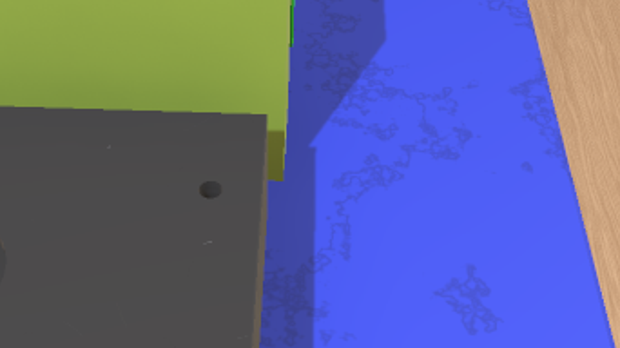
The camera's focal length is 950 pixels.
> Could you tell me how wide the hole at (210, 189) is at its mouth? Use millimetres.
6
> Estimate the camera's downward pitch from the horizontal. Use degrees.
46
